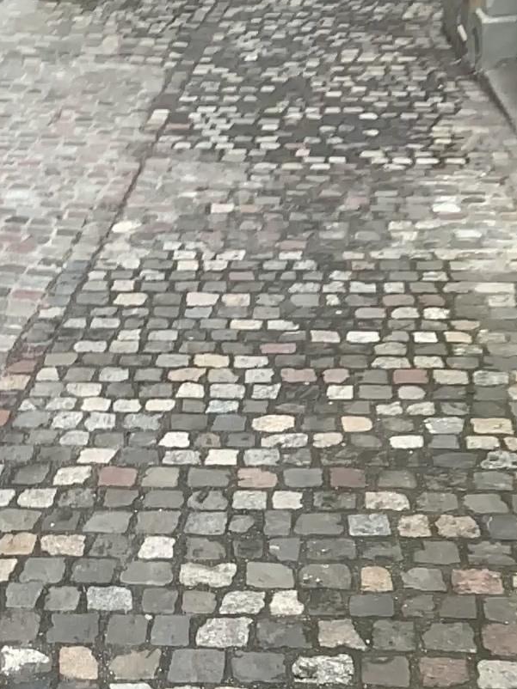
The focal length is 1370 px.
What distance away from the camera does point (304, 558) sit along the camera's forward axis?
2906 millimetres

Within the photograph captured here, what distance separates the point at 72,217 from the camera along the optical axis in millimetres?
4792

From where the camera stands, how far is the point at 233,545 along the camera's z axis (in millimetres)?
2957

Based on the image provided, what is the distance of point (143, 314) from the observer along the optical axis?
4126 mm

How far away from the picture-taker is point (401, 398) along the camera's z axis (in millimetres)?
3609

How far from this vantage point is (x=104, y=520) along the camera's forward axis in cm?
306

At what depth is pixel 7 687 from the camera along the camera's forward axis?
8.21 ft
